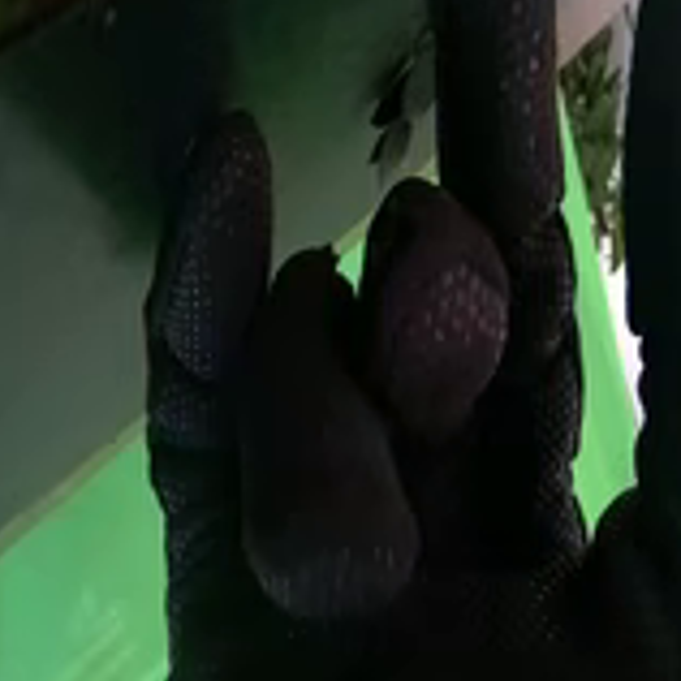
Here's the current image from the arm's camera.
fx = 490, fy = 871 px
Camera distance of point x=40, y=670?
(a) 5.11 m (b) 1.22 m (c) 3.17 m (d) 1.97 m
(b) 1.22 m
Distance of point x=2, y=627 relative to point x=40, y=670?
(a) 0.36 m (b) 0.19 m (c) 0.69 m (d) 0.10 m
(d) 0.10 m
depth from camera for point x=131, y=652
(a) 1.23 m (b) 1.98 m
(a) 1.23 m
